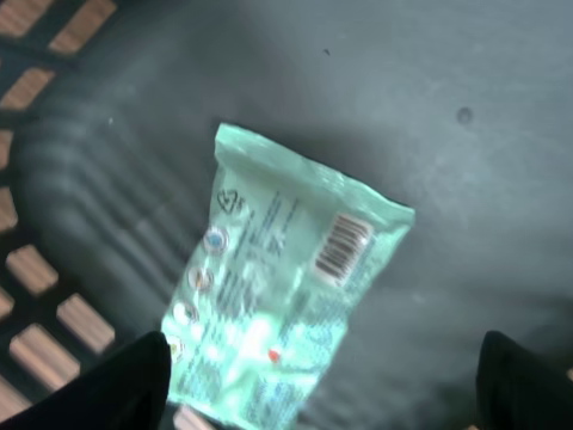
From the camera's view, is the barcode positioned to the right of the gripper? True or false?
true
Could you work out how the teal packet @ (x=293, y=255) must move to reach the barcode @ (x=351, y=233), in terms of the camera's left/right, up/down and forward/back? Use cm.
2.4 cm to the right, 0.9 cm up, 0.1 cm back
